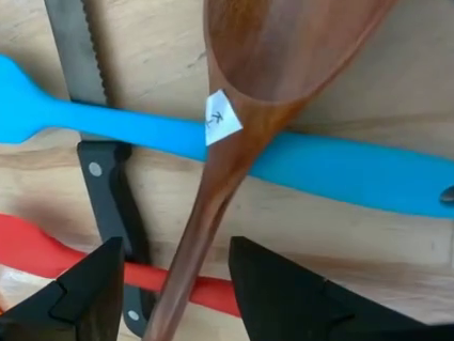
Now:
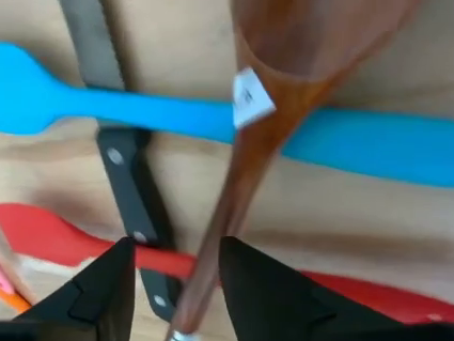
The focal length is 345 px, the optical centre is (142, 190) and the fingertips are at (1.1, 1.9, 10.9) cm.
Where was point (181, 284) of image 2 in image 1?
[153, 298]
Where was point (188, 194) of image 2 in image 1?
[165, 209]
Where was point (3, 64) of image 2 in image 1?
out of view
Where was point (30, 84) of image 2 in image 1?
[16, 95]
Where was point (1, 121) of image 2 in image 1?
out of view
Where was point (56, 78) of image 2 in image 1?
[42, 91]
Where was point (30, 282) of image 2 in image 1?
[6, 293]
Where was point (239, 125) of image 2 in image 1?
[210, 143]
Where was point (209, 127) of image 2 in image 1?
[184, 145]
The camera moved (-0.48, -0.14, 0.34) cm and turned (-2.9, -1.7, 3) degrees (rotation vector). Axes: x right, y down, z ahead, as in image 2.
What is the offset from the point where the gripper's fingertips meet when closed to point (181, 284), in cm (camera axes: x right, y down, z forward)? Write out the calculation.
Same point in image 1: (153, 298)
Lens distortion: small, but there's too little parallax to triangulate reliably
Estimated depth ≈ 16.3 cm
Right of the camera = (x - centre x) * depth / focal length = (181 - 142) * 16.3 / 345 = 1.8 cm
Down from the camera = (y - centre y) * depth / focal length = (284 - 190) * 16.3 / 345 = 4.4 cm
Offset = (right, down, depth) - fingertips = (1.8, 4.4, 16.3) - (1.1, 1.9, 10.9) = (0.7, 2.5, 5.4) cm
Between the fingers? no
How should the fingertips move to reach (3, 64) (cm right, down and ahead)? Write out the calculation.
Same point in image 1: out of view, so can't triangulate
Estimated depth ≈ 13.2 cm
Right of the camera = (x - centre x) * depth / focal length = (3 - 142) * 13.2 / 345 = -5.3 cm
Down from the camera = (y - centre y) * depth / focal length = (64 - 190) * 13.2 / 345 = -4.8 cm
Offset = (right, down, depth) - fingertips = (-5.3, -4.8, 13.2) - (1.1, 1.9, 10.9) = (-6.4, -6.7, 2.3) cm
Between the fingers? no
